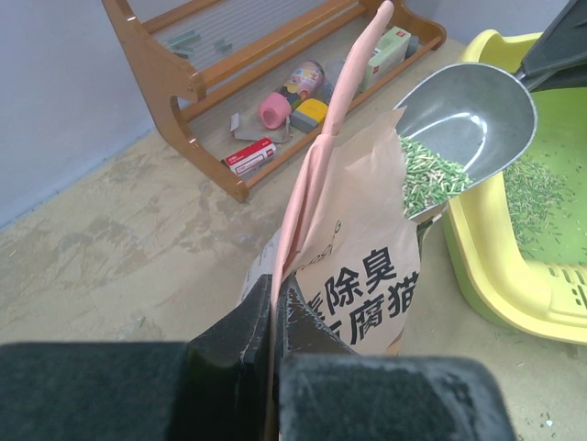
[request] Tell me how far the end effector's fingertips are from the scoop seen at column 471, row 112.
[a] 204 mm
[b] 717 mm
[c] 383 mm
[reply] a
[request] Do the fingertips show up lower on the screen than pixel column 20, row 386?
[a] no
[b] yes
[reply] a
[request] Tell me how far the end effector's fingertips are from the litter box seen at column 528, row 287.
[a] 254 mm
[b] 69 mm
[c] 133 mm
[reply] a
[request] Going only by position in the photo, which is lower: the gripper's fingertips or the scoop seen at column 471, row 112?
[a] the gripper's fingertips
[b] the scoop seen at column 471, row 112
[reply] a
